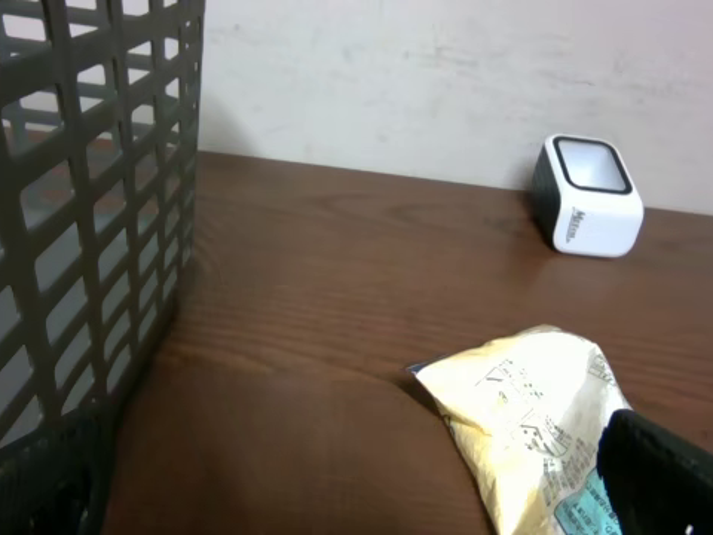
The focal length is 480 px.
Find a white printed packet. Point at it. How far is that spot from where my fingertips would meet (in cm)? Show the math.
Where the fingertips would meet: pixel (358, 439), depth ≈ 9.5 cm
White printed packet: pixel (525, 391), depth ≈ 26.5 cm
Forward = object depth - fingertip depth = 26.5 - 9.5 = 17.0 cm
Right of the fingertips ≈ 9.0 cm
Down from the fingertips ≈ 3.4 cm
Straight-line distance = √(forward² + right² + down²) = √(17.0² + 9.0² + 3.4²) = 19.5 cm
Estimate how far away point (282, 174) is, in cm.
54.6
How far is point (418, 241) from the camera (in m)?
0.46
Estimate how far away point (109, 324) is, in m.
0.22
